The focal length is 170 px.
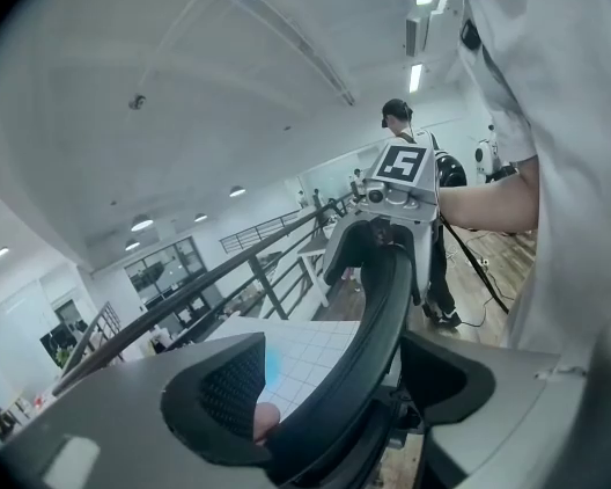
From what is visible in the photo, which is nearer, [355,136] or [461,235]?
[461,235]

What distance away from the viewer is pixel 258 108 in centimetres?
296.4

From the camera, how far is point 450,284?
1.393 metres

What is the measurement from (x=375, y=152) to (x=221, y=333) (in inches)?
215.50

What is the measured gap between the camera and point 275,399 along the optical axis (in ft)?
1.380

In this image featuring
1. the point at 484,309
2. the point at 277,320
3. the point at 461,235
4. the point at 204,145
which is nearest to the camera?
the point at 277,320

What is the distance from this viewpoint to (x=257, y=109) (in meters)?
2.978

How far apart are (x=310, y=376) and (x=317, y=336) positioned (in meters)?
0.166

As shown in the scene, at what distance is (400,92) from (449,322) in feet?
16.696

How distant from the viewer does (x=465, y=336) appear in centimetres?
87.3

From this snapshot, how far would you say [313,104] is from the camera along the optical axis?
3540 mm

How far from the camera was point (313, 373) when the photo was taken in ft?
1.537

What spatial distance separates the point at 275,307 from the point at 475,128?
5.574 metres

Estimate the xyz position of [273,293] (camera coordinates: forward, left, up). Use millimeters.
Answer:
(1584, 296, -452)

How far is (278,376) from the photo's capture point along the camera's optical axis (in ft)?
1.656

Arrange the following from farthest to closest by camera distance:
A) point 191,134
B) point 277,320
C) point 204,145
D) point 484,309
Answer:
point 204,145, point 191,134, point 484,309, point 277,320

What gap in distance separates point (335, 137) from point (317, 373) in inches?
215.26

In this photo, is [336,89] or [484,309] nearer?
[484,309]

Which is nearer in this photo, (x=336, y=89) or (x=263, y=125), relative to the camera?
(x=336, y=89)

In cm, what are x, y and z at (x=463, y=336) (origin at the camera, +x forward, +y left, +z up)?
(88.6, -112.1, -68.4)

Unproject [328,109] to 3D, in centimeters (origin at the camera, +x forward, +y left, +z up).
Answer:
(413.2, -54.4, 376.7)

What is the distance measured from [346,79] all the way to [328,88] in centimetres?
45.8

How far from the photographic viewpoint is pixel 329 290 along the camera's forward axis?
7.364ft
